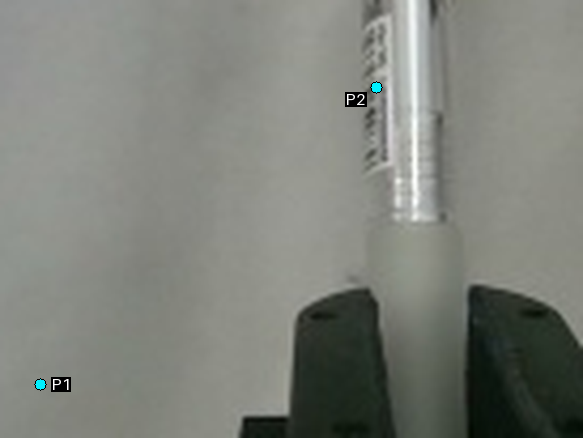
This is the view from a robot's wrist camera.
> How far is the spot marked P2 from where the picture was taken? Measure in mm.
104 mm
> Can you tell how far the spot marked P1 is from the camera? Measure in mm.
152 mm
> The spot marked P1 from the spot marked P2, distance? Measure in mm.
82 mm
